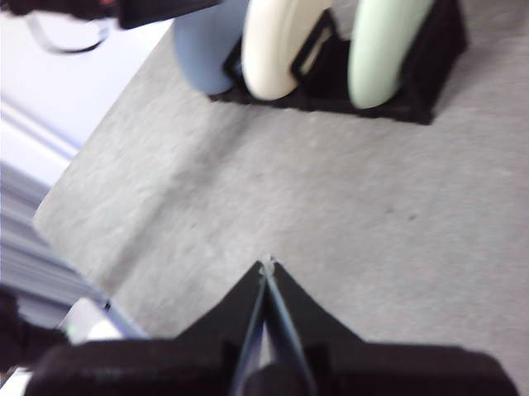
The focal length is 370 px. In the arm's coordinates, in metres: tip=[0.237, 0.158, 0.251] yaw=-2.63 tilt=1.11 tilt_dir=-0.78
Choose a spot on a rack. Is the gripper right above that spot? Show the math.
Rack: at (331, 91)
Going straight down, the gripper lands at: (414, 392)
Offset right in the image ≈ -0.021 m
Offset up in the image ≈ 0.359 m
Image right, in the arm's axes = (cos(yaw), sin(yaw)) = (cos(-2.63), sin(-2.63)) = (-0.872, -0.490)
Image up, in the arm's axes = (-sin(yaw), cos(yaw)) = (0.490, -0.872)
Move = offset right × image right + offset up × image up = -0.021 × (-0.872, -0.490) + 0.359 × (0.490, -0.872) = (0.194, -0.303) m
Target = tip + move = (0.237, 0.158) + (0.194, -0.303) = (0.431, -0.145) m
Length of the move = √(0.194² + (-0.303)²) = 0.360 m
Lined up (within 0.02 m)? 0.360 ≥ 0.02, so no
